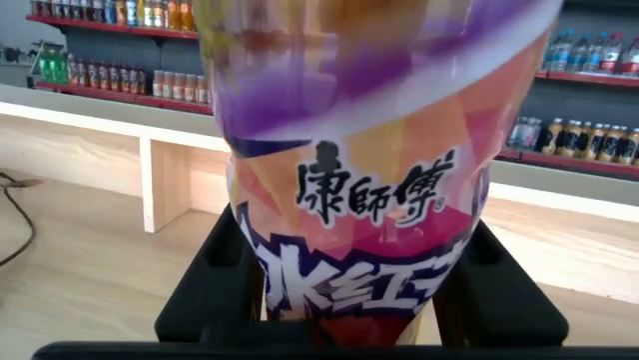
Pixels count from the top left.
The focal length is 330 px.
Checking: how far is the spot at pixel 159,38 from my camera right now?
The camera is 185.3 centimeters from the spot at pixel 159,38.
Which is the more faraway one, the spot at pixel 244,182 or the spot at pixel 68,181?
The farther one is the spot at pixel 68,181.
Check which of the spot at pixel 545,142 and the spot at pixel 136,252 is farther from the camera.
The spot at pixel 545,142 sits farther back.
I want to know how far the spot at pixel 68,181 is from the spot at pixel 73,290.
I get 31.7 centimeters.
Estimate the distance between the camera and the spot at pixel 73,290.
Around 36.0 centimeters.
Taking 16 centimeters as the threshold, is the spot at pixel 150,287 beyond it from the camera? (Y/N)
Y
